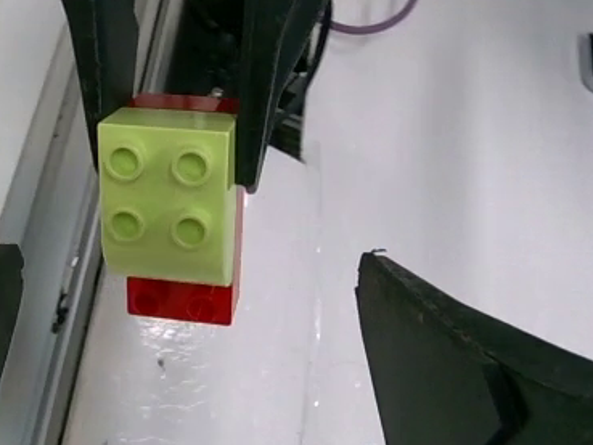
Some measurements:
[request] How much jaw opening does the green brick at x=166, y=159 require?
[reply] 3.3 centimetres
